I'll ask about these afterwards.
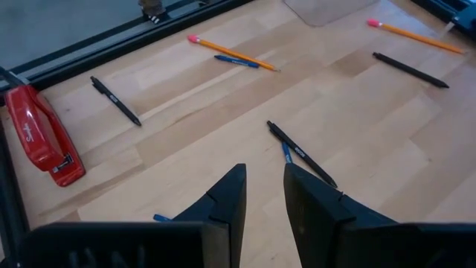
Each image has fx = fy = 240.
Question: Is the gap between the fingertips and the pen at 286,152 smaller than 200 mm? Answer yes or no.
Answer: No.

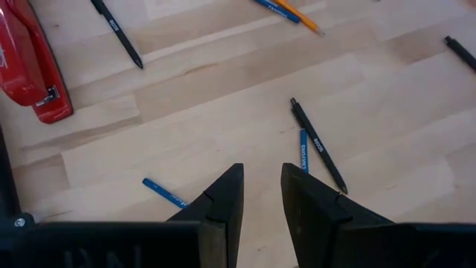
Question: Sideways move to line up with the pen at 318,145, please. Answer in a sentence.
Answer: I need to move sideways to line up with the pen at 318,145, and the move is 94 mm right.

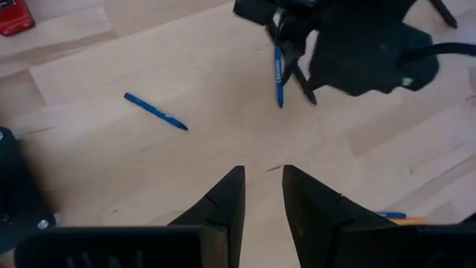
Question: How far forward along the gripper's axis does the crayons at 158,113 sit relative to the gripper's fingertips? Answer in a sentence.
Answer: The gripper's remaining advance to be level with the crayons at 158,113 is 202 mm.

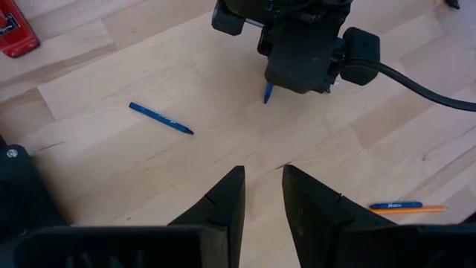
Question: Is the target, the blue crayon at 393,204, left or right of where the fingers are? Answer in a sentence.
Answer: In this image, the blue crayon at 393,204 sits on the gripper's right.

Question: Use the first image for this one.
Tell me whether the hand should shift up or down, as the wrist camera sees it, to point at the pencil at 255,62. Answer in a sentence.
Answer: Judging by the wrist camera, the tool tip reaches alignment with the pencil at 255,62 by moving up.

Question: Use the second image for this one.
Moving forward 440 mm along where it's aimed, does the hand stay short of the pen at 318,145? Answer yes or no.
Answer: No.

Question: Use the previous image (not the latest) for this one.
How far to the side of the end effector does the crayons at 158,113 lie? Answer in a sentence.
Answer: The TCP must translate sideways to align with the crayons at 158,113, by 116 mm left.

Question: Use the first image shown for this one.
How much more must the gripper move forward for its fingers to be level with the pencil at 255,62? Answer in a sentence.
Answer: Along where the gripper points, the separation between its tips and the pencil at 255,62 is 385 mm.

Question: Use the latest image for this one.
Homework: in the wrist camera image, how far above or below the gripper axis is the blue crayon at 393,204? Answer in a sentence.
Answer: In the gripper's frame, the blue crayon at 393,204's up/down displacement from the approach line is 168 mm down.

